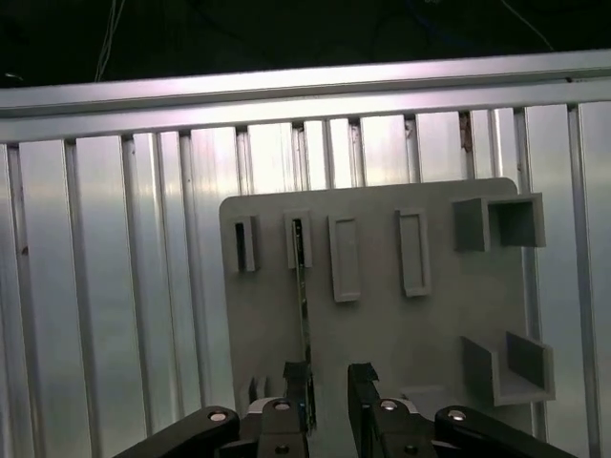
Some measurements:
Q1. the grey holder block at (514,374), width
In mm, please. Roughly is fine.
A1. 55 mm

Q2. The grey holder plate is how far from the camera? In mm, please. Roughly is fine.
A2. 260 mm

